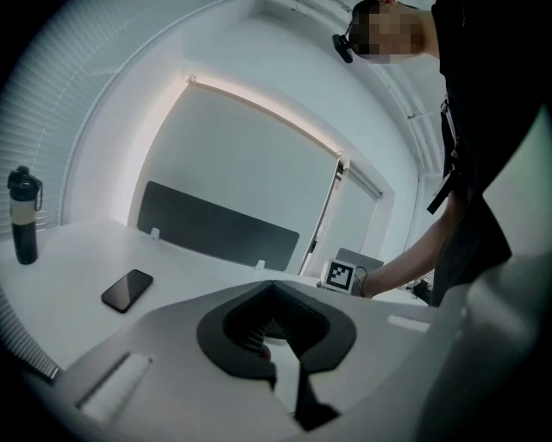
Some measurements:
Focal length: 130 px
<question>Please give distance of the spot at (308, 252) from the spot at (282, 135). [mm] No need to be exact. Don't use digits.</question>
<answer>nine hundred thirty-three millimetres</answer>
<question>Determine whether the spot at (282, 135) or the spot at (296, 237) is closer to the camera.</question>
<answer>the spot at (296, 237)</answer>
<question>Is the spot at (193, 125) further away from the camera than the spot at (319, 229)?</question>
<answer>nope</answer>
<question>distance from camera to the spot at (232, 164) (mm)? No need to be exact. Don't use digits.</question>
<answer>seven hundred thirty-eight millimetres</answer>
